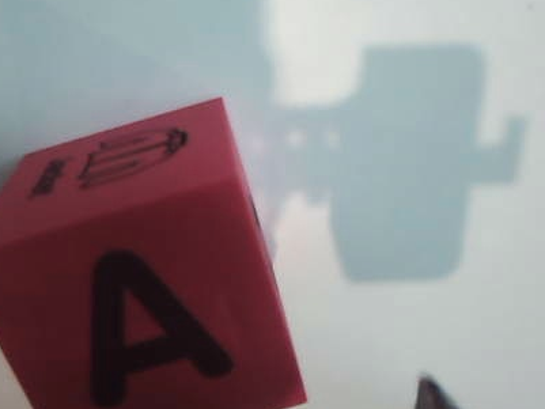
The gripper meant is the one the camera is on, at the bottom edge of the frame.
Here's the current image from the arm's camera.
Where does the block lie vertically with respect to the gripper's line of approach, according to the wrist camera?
up: 12 millimetres
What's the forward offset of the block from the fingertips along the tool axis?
15 millimetres
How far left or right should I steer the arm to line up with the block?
left: 10 millimetres
